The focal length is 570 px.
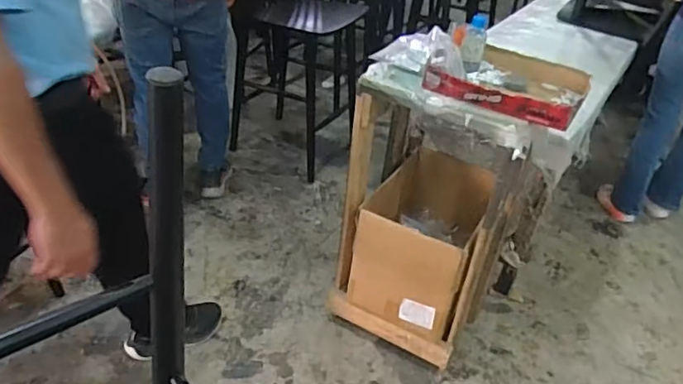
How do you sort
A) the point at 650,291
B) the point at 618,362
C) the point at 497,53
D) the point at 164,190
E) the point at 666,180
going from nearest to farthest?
the point at 164,190
the point at 497,53
the point at 618,362
the point at 650,291
the point at 666,180

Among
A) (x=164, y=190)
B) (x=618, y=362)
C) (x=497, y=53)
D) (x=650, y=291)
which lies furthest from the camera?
(x=650, y=291)

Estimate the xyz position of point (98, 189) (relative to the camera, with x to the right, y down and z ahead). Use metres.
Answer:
(-0.501, -0.004, 1.169)

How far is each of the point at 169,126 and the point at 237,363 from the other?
1.314 metres

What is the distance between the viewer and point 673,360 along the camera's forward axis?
6.090ft

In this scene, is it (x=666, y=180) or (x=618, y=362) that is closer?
(x=618, y=362)

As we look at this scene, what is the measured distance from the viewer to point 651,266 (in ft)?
7.340

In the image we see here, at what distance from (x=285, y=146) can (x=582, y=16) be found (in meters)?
1.450

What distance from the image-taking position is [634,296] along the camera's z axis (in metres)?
2.087

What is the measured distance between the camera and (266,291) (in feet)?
6.351

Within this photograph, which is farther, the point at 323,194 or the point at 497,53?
the point at 323,194

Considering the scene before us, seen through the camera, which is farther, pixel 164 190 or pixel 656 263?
pixel 656 263

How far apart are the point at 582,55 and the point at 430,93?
40.84 inches

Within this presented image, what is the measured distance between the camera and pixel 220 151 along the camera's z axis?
2357 millimetres

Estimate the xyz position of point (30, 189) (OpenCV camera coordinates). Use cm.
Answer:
(-49.9, -0.3, 90.6)

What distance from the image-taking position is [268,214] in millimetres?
2301

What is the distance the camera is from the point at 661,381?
1.770 meters

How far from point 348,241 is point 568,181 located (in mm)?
1435

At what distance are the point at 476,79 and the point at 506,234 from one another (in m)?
0.633

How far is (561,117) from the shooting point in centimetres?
120.0

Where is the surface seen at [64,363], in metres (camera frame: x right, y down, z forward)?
(-0.790, 0.490, 1.616)

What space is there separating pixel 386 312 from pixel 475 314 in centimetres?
39.1

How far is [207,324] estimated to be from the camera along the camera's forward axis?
1838mm
